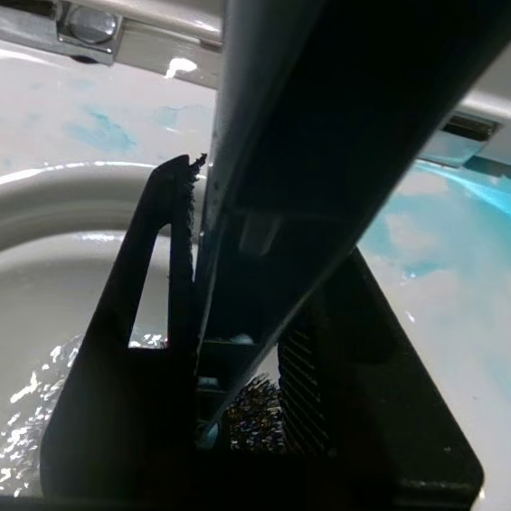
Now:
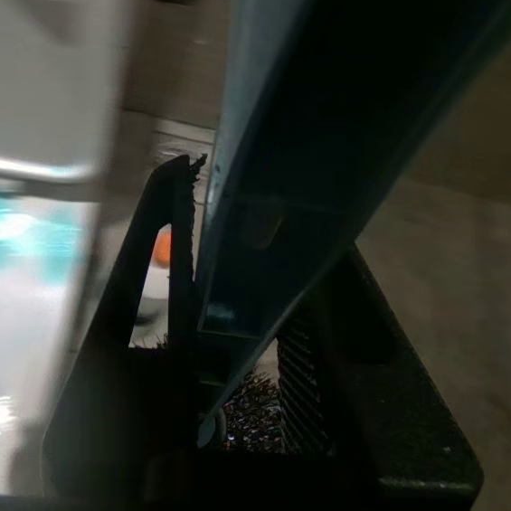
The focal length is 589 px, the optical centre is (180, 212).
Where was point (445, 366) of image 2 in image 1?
out of view
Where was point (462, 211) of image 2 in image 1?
out of view
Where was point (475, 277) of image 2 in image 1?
out of view
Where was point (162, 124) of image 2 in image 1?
hidden
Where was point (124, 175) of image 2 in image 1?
hidden
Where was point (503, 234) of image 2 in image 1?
out of view
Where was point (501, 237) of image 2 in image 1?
out of view
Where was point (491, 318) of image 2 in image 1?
out of view
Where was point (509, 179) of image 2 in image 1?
out of view
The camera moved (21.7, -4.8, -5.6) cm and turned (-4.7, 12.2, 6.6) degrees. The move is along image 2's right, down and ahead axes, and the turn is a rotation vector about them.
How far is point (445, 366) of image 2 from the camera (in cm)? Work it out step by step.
In image 1: out of view, so can't triangulate
Estimated depth ≈ 86.5 cm
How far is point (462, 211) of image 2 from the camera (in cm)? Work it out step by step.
In image 1: out of view, so can't triangulate
Estimated depth ≈ 98.7 cm
